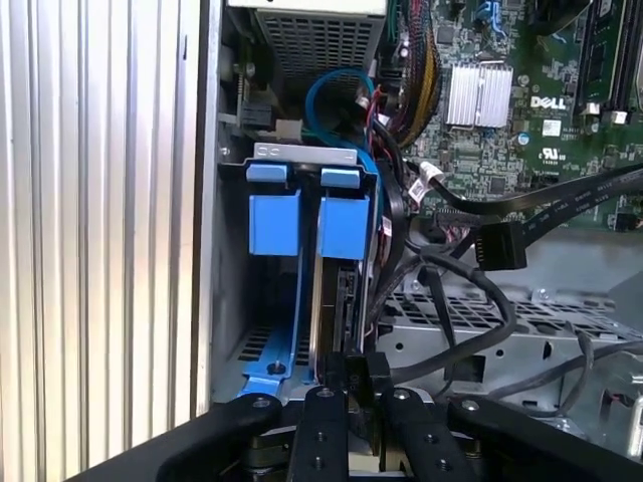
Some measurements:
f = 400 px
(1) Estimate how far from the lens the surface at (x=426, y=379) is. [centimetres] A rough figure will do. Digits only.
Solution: 23
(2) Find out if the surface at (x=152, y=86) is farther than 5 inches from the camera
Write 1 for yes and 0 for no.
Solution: 1
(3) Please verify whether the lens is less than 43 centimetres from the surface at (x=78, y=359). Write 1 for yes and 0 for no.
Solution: 1
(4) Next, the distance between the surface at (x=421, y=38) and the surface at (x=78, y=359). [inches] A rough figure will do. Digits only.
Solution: 14
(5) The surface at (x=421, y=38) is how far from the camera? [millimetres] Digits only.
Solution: 214
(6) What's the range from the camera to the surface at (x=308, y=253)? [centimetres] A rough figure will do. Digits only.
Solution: 19
